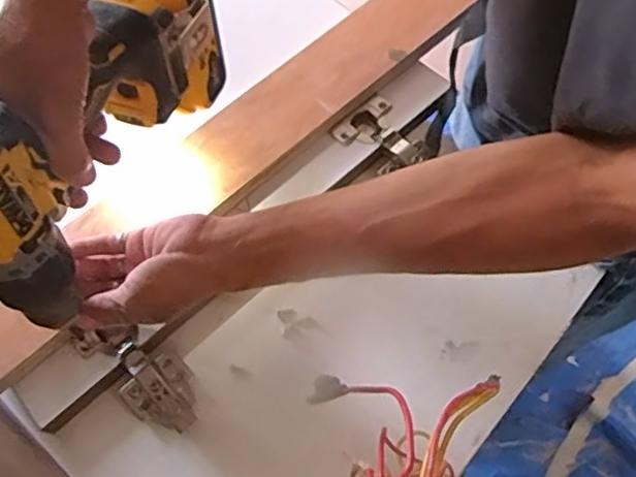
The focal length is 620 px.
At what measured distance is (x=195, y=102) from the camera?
1.588 ft

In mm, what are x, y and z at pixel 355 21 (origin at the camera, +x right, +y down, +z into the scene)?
(37, -214, 609)

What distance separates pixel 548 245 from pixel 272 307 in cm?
25.3

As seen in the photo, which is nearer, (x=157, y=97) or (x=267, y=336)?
(x=157, y=97)

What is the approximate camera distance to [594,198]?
309 millimetres

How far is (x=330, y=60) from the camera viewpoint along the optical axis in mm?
589

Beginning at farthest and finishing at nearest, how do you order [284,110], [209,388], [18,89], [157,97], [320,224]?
[284,110] → [209,388] → [157,97] → [320,224] → [18,89]

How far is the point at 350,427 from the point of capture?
47.5 centimetres

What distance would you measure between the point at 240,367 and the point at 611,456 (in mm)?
956

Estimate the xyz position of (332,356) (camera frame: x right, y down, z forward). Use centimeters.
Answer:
(1.2, 9.6, 50.0)

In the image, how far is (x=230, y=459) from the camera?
1.591 ft

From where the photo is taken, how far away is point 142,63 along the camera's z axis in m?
0.425

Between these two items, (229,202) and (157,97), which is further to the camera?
(229,202)

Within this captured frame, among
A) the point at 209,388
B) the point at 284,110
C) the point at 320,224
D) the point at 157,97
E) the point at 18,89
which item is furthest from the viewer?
the point at 284,110

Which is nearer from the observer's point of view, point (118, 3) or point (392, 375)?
point (118, 3)

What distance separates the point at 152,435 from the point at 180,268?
6.25 inches

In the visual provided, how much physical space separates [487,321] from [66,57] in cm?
35.9

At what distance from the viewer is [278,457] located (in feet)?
1.575

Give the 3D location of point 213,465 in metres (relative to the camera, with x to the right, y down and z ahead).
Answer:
(-0.082, 0.177, 0.485)

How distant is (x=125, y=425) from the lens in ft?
1.627

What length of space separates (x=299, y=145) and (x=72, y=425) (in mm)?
302

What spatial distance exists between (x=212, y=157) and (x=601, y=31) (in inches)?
14.67

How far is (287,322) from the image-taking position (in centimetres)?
50.9
